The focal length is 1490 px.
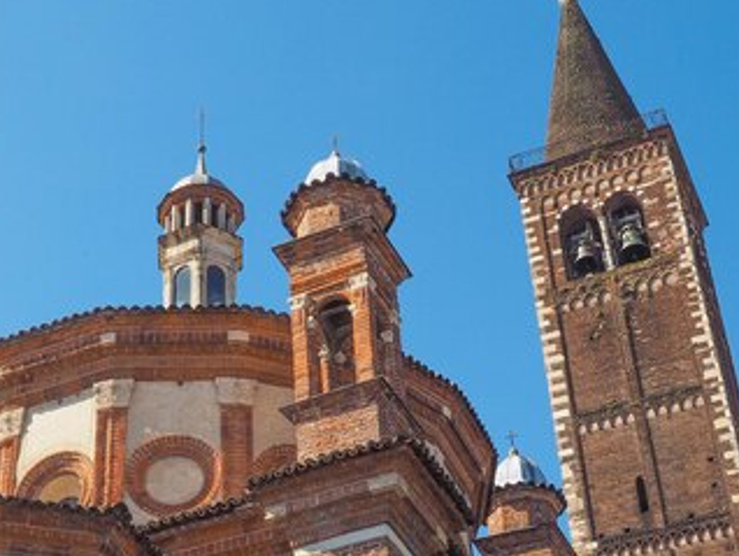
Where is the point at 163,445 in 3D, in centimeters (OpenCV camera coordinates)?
(-269, 219, 1930)

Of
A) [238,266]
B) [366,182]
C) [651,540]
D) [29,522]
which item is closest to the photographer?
[29,522]

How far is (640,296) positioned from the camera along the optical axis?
46.9 metres

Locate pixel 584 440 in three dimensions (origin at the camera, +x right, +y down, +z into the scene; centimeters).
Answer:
(628, 478, 4408)

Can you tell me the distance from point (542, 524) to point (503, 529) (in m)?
0.85

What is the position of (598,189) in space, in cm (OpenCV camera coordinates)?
(762, -293, 5072)

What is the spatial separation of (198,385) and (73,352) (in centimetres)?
179

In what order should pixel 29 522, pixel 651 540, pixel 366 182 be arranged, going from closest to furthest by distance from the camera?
pixel 29 522 < pixel 366 182 < pixel 651 540

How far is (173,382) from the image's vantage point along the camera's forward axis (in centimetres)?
1989

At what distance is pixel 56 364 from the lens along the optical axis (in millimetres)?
20093

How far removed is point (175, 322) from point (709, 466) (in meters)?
25.6

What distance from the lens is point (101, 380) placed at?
19840 mm

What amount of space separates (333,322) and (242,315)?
2649 mm

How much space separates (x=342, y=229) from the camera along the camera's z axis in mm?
17905

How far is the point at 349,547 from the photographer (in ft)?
49.5

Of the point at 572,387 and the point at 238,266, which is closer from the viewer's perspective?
the point at 238,266

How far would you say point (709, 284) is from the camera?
48.9 m

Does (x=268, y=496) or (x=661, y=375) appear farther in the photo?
(x=661, y=375)

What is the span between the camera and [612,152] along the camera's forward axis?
51128mm

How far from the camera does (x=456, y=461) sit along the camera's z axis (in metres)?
22.0

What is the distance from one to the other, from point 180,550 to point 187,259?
29.4 ft

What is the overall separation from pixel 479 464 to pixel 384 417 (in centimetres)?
687

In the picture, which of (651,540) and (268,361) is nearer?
(268,361)
